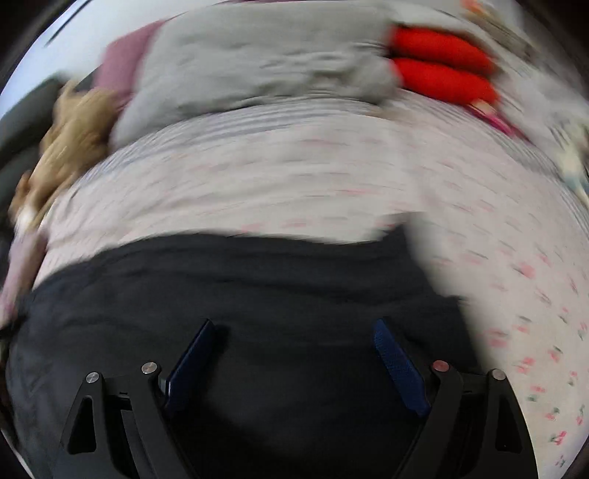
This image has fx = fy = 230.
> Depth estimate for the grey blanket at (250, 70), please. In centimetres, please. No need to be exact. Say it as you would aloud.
forty centimetres
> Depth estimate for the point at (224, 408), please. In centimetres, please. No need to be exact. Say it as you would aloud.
nine centimetres
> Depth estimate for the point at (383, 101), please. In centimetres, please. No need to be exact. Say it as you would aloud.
forty-three centimetres
